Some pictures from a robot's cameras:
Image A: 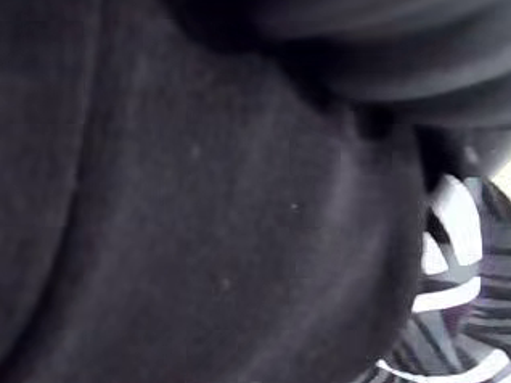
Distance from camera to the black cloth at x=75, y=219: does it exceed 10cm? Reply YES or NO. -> NO
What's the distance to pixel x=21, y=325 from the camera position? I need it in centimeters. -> About 4.9cm
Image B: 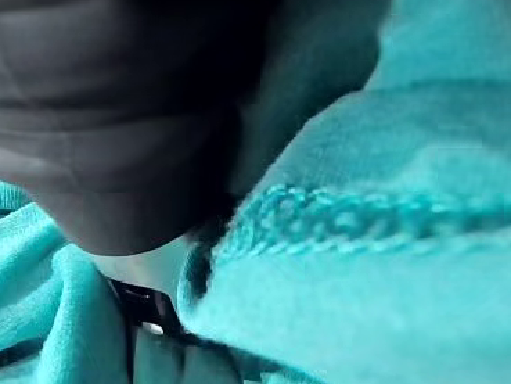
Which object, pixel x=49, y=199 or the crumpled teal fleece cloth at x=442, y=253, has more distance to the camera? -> Pixel x=49, y=199
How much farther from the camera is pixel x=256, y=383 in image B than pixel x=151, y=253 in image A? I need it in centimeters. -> 3.1cm
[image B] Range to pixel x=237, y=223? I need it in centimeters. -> About 7.1cm
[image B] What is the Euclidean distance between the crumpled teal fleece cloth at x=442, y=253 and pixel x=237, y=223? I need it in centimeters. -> About 3.2cm
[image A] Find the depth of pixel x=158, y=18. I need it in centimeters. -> About 5.0cm
